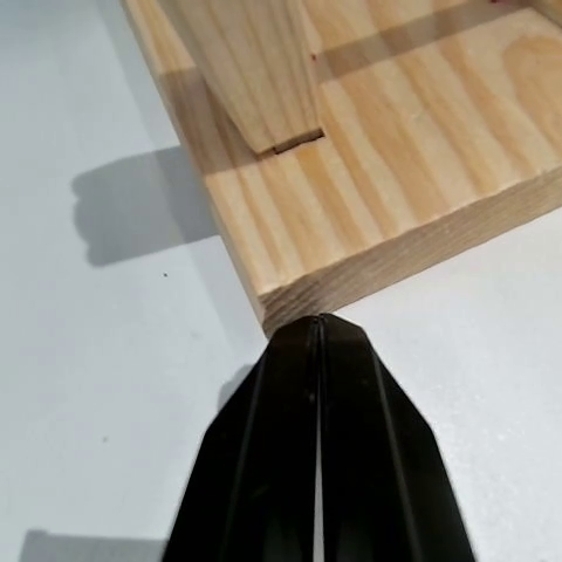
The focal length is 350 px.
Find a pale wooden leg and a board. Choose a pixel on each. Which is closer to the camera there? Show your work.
Pale wooden leg: pixel (246, 43), depth ≈ 6.9 cm
Board: pixel (471, 117), depth ≈ 10.0 cm
Depths: 6.9 < 10.0
Answer: pale wooden leg
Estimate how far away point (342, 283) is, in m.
0.096
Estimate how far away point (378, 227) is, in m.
0.089
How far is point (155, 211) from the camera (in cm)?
12.3
